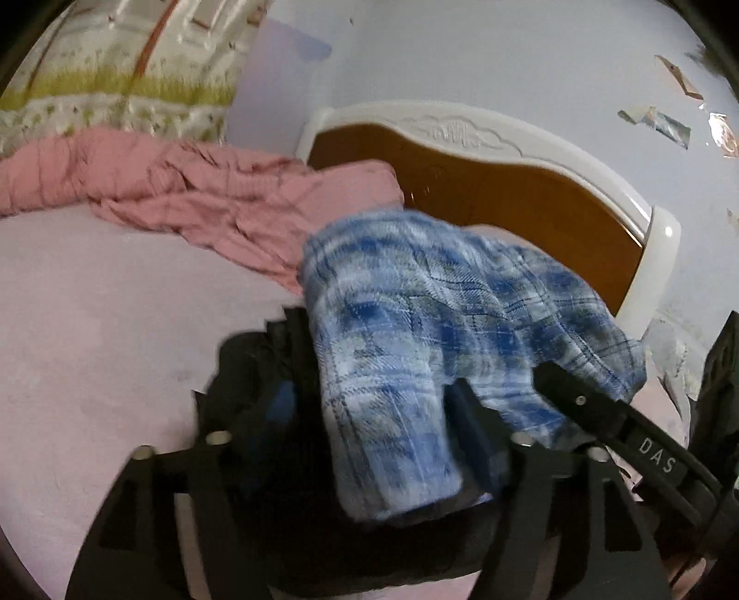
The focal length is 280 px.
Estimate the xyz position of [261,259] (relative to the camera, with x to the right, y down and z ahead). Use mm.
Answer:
(-171, -79, 435)

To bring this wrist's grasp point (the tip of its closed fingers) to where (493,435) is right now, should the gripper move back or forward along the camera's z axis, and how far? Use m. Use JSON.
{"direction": "back", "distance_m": 0.058}

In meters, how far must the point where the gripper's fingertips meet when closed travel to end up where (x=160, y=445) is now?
0.16

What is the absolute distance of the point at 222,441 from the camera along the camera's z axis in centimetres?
6.7

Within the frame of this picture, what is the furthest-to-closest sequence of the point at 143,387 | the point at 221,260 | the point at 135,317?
the point at 221,260 → the point at 135,317 → the point at 143,387

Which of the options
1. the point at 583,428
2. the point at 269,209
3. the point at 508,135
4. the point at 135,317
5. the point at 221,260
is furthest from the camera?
the point at 508,135

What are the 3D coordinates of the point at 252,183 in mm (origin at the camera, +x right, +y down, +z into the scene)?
(-231, -253, 504)

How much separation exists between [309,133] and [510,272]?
49.79 inches

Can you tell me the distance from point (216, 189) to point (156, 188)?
0.490 ft

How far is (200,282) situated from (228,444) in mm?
347

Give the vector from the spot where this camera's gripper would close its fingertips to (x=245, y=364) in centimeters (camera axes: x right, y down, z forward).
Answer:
(-7.3, 0.0, 2.9)

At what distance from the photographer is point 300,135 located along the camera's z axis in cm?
112.8

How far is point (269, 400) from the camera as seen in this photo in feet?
0.29

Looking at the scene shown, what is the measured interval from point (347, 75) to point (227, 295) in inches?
50.71

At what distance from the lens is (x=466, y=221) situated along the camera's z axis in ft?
2.41

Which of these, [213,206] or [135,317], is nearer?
[135,317]

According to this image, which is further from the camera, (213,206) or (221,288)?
(213,206)

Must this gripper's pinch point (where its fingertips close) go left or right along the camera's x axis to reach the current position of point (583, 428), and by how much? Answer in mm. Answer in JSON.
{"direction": "right", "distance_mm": 98}

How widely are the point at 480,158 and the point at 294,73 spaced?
0.92m

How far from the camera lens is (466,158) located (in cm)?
71.4

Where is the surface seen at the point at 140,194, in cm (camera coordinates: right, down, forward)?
(-49.0, -24.7, 42.8)

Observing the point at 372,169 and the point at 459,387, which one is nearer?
the point at 459,387

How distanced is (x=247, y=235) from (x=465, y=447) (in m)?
0.48

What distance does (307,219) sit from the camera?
18.83 inches

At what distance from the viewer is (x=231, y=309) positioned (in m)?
0.32

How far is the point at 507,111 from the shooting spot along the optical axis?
2.104 ft

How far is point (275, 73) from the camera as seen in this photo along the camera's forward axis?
0.85 m
